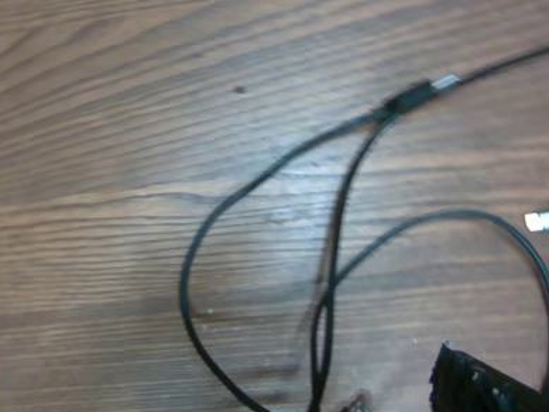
Measured from the camera, the surface at 50,378 is 0.280m away.
By my estimate, the surface at 226,352 is 0.289m from the camera.
The real-world distance between the surface at 21,24 and the surface at 264,374 is approximately 0.286m.
In camera coordinates, the surface at 264,374 has a depth of 0.290m.
From where the picture was taken, the surface at 496,254 is about 0.305m away.
In camera coordinates, the surface at 133,353 has a depth of 0.285m.
